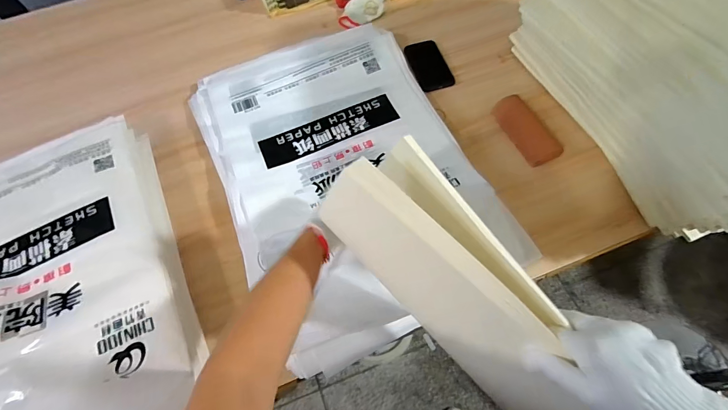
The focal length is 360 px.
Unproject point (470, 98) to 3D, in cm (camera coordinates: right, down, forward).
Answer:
(23.2, -22.9, 78.2)

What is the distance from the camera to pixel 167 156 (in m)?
0.747

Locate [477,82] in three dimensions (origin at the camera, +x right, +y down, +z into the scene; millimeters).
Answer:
(253, -273, 803)

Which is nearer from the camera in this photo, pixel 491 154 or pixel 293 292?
pixel 293 292

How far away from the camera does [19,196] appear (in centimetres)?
63.8

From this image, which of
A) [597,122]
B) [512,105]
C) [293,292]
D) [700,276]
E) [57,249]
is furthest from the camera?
[700,276]

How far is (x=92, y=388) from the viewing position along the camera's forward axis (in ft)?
1.537

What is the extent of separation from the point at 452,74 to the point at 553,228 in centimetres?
40.1

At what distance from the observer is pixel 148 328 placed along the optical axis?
523 mm

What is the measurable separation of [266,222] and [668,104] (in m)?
0.636

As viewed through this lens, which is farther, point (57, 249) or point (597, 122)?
point (597, 122)

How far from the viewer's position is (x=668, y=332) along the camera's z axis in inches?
52.19

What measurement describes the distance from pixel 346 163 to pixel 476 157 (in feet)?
0.836

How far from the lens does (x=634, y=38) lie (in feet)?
1.694

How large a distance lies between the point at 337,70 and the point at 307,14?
0.975 feet

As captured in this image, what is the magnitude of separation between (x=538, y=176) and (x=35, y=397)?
0.844m

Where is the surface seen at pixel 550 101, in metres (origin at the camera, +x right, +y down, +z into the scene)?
(0.394, -0.218, 0.762)

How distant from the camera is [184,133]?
0.797 meters

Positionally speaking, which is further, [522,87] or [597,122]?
[522,87]

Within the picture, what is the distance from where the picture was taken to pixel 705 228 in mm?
530

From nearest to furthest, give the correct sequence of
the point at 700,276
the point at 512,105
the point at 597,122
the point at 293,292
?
the point at 293,292, the point at 597,122, the point at 512,105, the point at 700,276

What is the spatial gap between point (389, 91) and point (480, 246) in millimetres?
497

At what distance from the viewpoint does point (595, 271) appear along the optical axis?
1.554m
